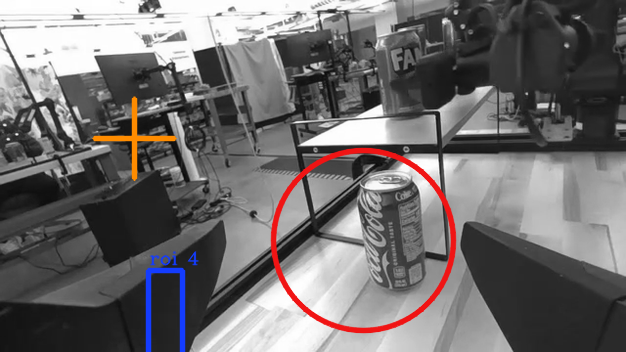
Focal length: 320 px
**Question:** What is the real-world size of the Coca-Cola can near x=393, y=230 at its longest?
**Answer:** 12.9 cm

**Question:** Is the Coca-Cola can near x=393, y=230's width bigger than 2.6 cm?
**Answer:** yes

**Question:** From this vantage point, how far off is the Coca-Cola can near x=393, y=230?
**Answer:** 31.6 cm

